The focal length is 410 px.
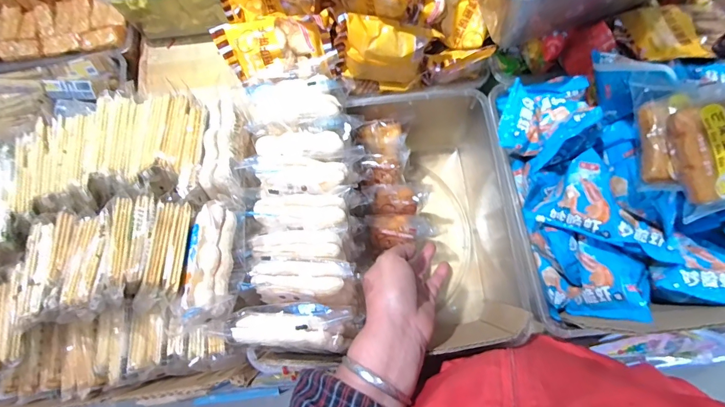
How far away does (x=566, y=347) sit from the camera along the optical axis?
1.398 ft

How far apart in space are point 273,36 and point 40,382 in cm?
42.8

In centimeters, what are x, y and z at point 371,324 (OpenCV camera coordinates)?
(0.9, 10.7, 36.0)

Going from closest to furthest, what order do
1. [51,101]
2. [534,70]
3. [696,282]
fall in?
1. [696,282]
2. [534,70]
3. [51,101]

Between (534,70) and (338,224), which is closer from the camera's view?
(338,224)

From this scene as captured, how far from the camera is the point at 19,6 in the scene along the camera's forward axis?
76.4 centimetres

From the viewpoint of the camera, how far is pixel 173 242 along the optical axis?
0.376 metres

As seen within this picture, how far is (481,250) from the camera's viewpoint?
56.6 centimetres

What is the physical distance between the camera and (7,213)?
379 millimetres

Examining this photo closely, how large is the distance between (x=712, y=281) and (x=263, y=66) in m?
0.484

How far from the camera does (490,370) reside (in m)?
0.325

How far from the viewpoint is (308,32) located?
1.427ft

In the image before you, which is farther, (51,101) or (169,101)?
(51,101)

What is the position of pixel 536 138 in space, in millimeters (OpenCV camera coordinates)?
(190, -71, 439)

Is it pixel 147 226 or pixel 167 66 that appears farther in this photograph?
pixel 167 66

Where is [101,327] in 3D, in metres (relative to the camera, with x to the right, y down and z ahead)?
(-0.268, 0.128, 0.421)

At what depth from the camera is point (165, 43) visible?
80.1 centimetres

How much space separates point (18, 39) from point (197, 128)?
63.0cm

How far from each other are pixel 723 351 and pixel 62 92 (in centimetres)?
124.0

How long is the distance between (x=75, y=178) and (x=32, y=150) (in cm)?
6.6

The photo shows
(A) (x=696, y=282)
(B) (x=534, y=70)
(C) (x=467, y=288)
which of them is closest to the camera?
(A) (x=696, y=282)

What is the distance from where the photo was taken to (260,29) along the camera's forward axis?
17.41 inches

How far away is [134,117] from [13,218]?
0.142 metres
